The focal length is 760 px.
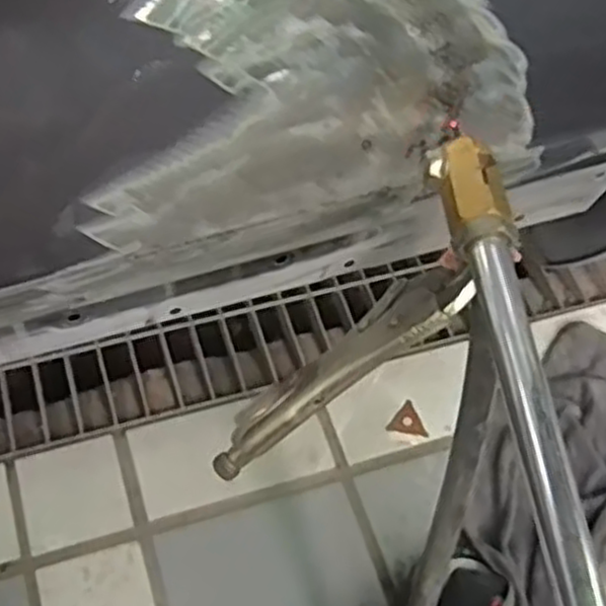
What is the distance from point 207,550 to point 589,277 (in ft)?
1.905

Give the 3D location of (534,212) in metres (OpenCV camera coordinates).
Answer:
(0.152, -0.060, 0.525)

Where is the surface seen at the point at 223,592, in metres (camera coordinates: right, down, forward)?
(-0.075, 0.273, 0.707)

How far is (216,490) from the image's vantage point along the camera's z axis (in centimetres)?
76.1

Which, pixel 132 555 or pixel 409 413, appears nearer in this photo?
pixel 132 555

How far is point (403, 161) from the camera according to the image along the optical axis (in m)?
0.345

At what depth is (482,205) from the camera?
309 millimetres

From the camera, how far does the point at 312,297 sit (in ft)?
2.942

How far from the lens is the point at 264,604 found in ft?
2.318

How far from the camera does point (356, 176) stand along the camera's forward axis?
340 mm

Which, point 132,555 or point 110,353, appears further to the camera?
point 110,353

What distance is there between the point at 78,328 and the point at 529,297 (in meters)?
0.660

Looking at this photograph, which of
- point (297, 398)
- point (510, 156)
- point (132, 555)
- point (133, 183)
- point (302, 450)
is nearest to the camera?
point (133, 183)

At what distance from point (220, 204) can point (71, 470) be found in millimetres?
714

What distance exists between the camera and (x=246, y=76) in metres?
0.286

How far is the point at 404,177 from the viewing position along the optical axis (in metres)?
0.355

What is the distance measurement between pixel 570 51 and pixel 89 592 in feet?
1.960

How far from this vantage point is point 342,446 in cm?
80.9

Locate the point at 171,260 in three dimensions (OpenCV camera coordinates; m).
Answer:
(-0.060, -0.019, 0.347)

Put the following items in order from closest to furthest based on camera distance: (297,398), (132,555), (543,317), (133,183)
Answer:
1. (133,183)
2. (297,398)
3. (132,555)
4. (543,317)

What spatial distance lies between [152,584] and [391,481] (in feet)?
0.842

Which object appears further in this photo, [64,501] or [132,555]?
[64,501]
